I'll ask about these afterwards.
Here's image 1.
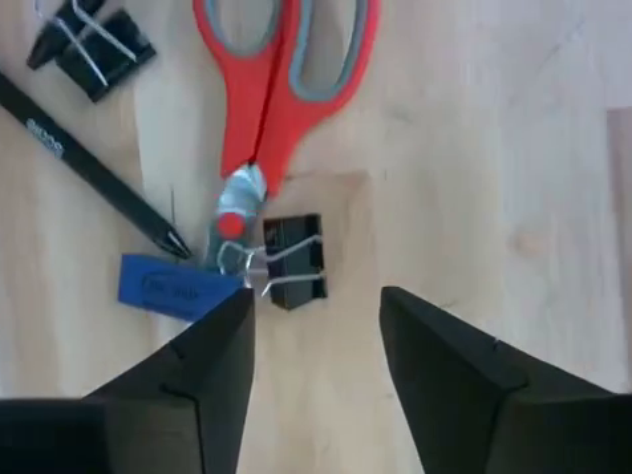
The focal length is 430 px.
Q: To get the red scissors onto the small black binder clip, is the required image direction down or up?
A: down
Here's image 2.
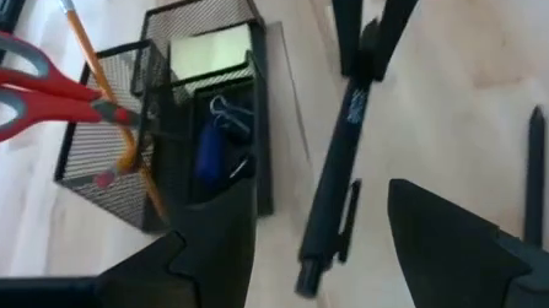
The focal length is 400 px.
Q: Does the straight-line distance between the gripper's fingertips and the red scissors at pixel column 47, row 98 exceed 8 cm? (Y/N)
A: Y
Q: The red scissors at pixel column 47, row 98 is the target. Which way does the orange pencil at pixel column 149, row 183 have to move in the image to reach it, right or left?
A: left
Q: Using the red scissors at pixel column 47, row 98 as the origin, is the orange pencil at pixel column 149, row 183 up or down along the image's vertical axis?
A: down
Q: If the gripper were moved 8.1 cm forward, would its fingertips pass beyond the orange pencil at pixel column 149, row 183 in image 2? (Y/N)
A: N
